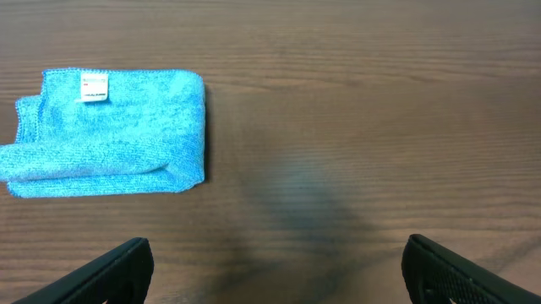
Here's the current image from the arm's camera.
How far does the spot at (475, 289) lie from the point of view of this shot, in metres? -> 0.062 m
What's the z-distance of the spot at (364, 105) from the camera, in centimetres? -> 29.1 cm
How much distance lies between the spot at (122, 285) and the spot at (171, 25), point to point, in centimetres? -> 38.4 cm
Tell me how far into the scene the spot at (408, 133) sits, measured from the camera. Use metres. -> 0.269 m
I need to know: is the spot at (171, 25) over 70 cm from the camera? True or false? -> false
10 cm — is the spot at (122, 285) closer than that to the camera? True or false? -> true
